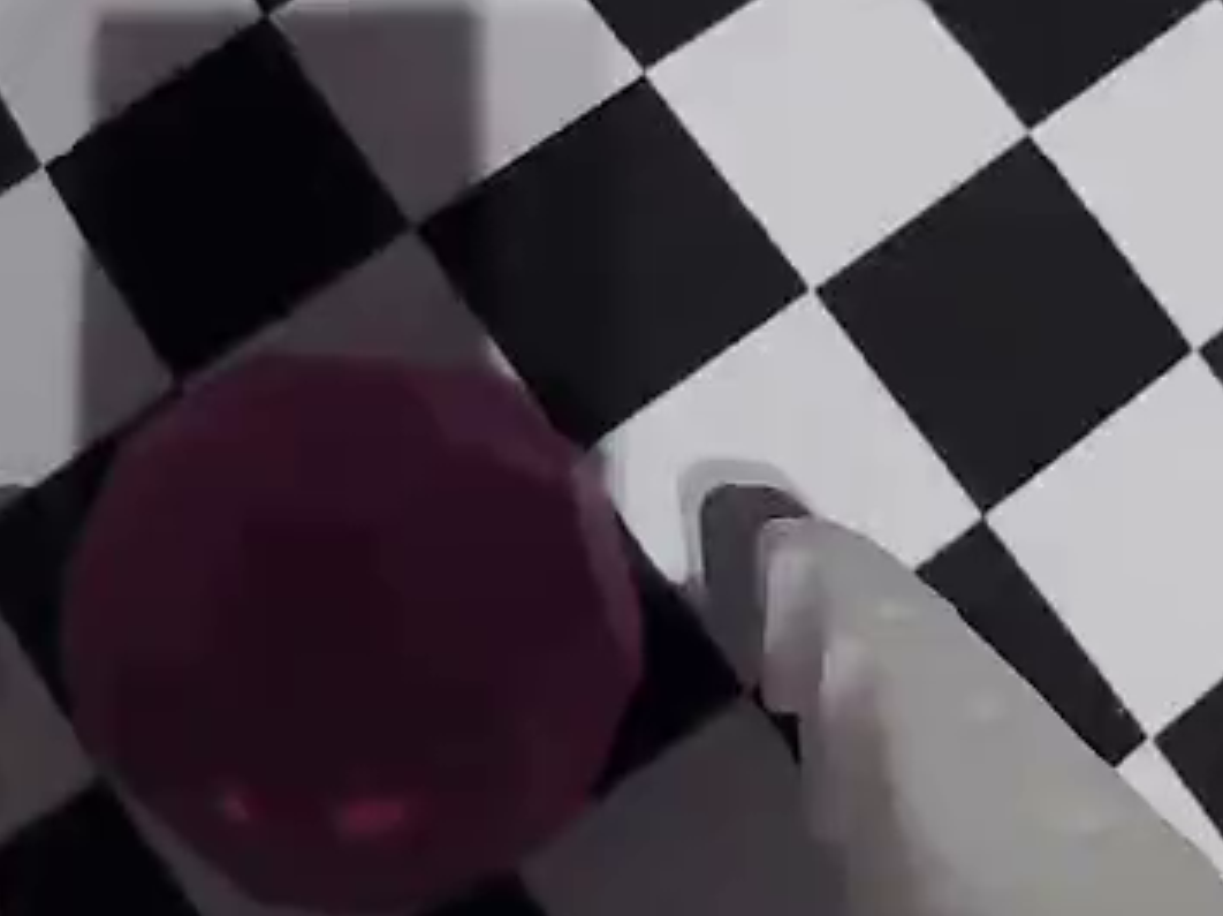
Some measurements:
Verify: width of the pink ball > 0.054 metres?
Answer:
nope
